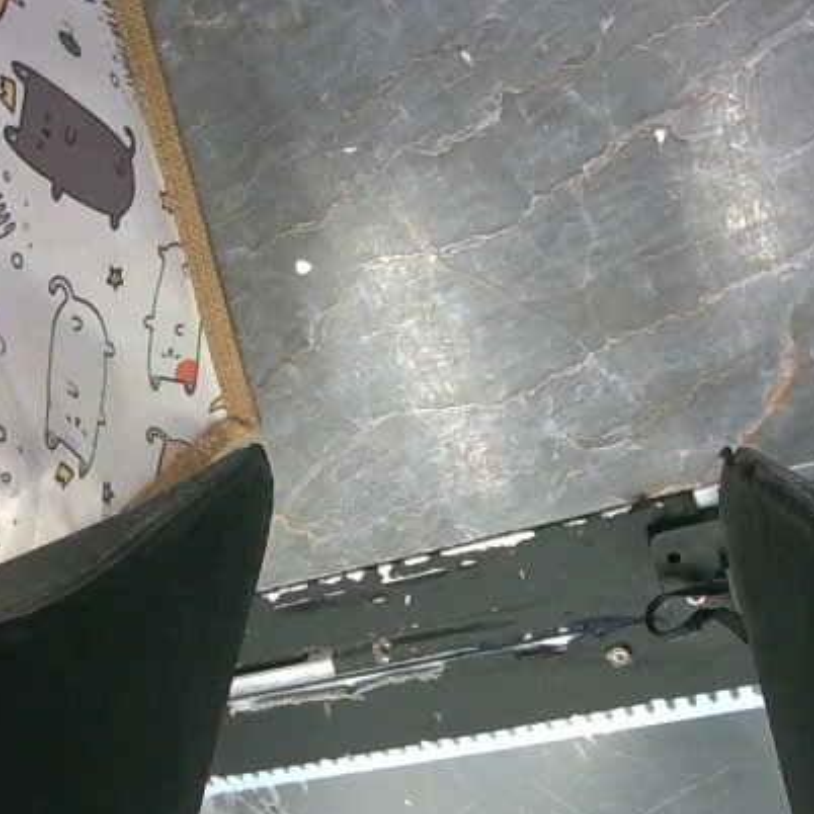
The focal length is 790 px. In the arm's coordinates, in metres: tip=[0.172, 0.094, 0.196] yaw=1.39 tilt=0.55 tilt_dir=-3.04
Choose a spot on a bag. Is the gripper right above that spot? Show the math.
Bag: pixel (31, 241)
Where the gripper would land: (572, 264)
Gap right in the image ≈ -0.160 m
Gap up in the image ≈ 0.025 m
Image right, in the arm's axes = (cos(yaw), sin(yaw)) = (cos(1.39), sin(1.39)) = (0.180, 0.984)
Image up, in the arm's axes = (-sin(yaw), cos(yaw)) = (-0.984, 0.180)
Move = gap right · image right + gap up · image up = -0.160 · (0.180, 0.984) + 0.025 · (-0.984, 0.180) = (-0.053, -0.153) m
Target = tip + move = (0.172, 0.094) + (-0.053, -0.153) = (0.119, -0.059) m
Distance to move = √((-0.053)² + (-0.153)²) = 0.162 m
Lined up (within 0.02 m)? 0.162 ≥ 0.02, so no
